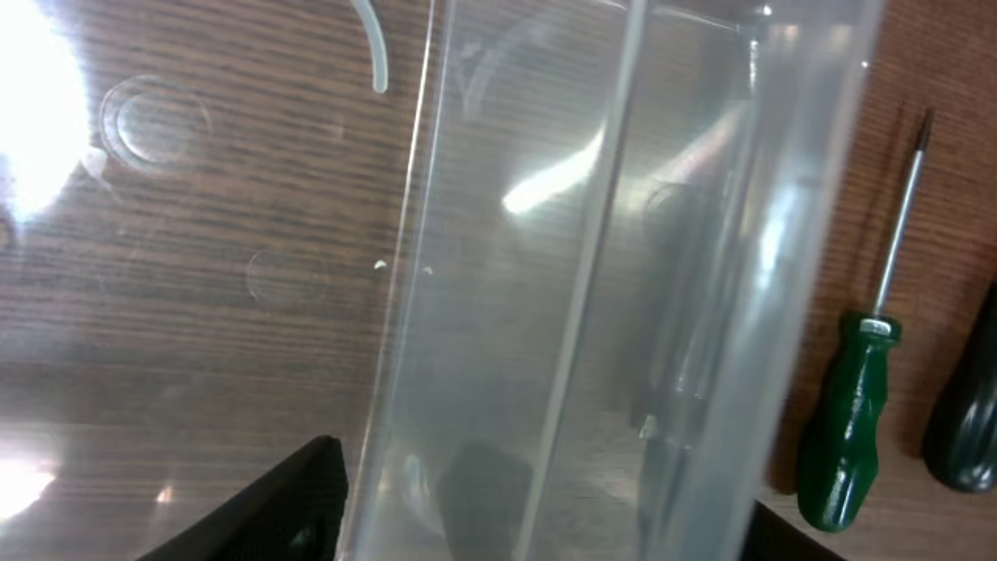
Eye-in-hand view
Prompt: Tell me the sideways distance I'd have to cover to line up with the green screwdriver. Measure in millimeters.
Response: 106 millimetres right

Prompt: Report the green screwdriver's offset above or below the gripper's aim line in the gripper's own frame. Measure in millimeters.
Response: 47 millimetres down

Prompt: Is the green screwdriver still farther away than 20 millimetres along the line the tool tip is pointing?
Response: yes

